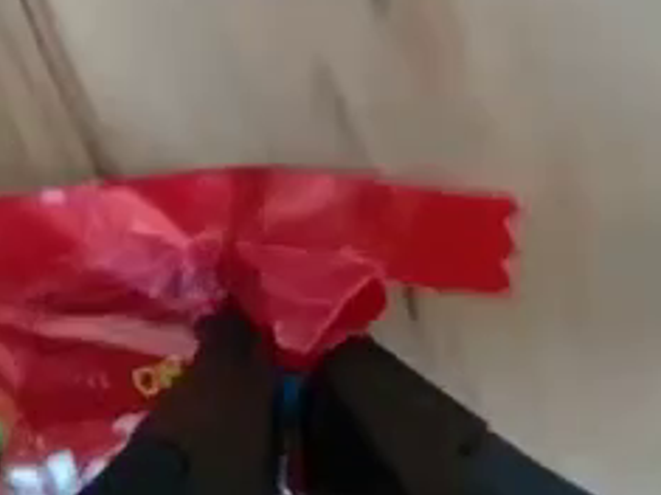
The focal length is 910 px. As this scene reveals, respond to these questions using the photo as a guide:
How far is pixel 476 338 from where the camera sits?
112 millimetres

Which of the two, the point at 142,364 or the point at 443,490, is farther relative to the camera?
the point at 142,364

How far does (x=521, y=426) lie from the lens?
0.378ft

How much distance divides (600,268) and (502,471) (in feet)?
0.131

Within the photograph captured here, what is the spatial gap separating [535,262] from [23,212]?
0.059 metres

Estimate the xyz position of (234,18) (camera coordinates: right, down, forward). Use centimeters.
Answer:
(-1.1, -2.6, 10.3)

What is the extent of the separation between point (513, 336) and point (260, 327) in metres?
0.030

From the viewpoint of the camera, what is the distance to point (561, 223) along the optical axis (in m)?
0.103

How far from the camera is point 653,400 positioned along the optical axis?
10.9 cm

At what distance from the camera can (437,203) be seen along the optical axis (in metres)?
0.101

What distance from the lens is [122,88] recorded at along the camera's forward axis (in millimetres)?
111

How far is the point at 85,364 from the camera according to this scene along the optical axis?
0.364ft

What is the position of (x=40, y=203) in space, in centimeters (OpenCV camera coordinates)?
(-3.5, -0.5, 10.5)

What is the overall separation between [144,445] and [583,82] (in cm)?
5.7

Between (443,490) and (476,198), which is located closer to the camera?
(443,490)

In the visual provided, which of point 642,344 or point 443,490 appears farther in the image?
point 642,344

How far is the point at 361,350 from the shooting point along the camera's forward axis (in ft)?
0.314

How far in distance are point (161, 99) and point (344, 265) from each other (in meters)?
0.031

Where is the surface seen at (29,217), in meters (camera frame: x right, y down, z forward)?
(-0.036, -0.003, 0.106)

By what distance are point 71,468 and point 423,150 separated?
6.0 cm

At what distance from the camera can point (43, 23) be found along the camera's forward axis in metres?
0.110
